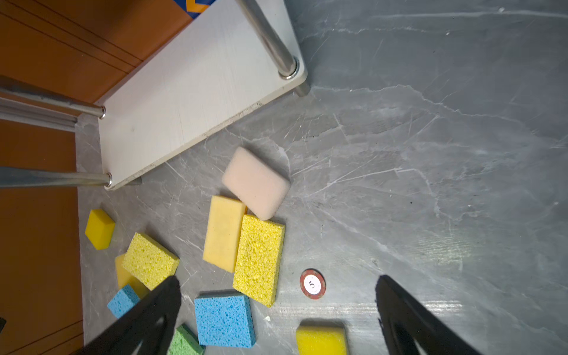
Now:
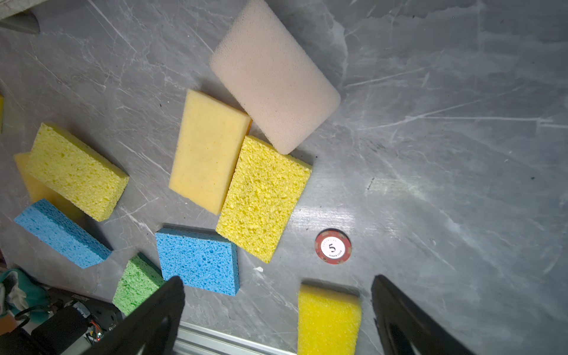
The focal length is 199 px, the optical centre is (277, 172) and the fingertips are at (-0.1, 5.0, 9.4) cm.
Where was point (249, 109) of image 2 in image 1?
[242, 199]
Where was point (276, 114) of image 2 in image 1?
[256, 197]
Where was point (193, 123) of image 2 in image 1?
[215, 214]
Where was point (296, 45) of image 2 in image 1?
[260, 161]
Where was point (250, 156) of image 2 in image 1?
[247, 226]
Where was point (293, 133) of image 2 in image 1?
[267, 207]
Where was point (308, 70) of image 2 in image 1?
[267, 172]
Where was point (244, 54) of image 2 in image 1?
[237, 171]
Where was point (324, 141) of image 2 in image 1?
[288, 208]
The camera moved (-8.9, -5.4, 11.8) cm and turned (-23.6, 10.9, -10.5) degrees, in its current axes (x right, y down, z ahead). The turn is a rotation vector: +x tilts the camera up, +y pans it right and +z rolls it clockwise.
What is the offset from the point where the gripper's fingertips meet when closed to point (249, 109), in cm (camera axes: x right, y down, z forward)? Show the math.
Same point in image 1: (242, 199)
Lens distortion: small
Corrected for the turn = (242, 199) rotated by (23.6, -10.9, 10.5) degrees = (202, 103)
Parallax in x = 202 - 249 = -47 px
Pixels from centre = 202 - 277 = -75 px
Depth = (focal length * move right - pixels from centre * move ahead) / parallax = (199 * (-8.9) - (-75) * 11.8) / (-47) = (-1771.1 - (-885)) / (-47) = -886.1 / (-47) = 18.9 cm
Right of the camera ≈ -2.6 cm
Down from the camera ≈ -5.5 cm
From the fingertips = (right, down, depth) - fingertips = (-2.6, -5.5, 18.9) - (-0.1, 5.0, 9.4) = (-2.5, -10.5, 9.5) cm
Would the fingertips close on that exact spot? no
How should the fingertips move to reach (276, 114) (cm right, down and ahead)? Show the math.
Same point in image 1: (256, 197)
Lens distortion: small
Corrected for the turn = (256, 197) rotated by (23.6, -10.9, 10.5) degrees = (218, 104)
Parallax in x = 218 - 276 = -58 px
Pixels from centre = 218 - 277 = -59 px
Depth = (focal length * move right - pixels from centre * move ahead) / parallax = (199 * (-8.9) - (-59) * 11.8) / (-58) = (-1771.1 - (-696.2)) / (-58) = -1074.9 / (-58) = 18.5 cm
Right of the camera ≈ -0.1 cm
Down from the camera ≈ -5.0 cm
From the fingertips = (right, down, depth) - fingertips = (-0.1, -5.0, 18.5) - (-0.1, 5.0, 9.4) = (0.0, -10.0, 9.1) cm
Would the fingertips close on that exact spot? no
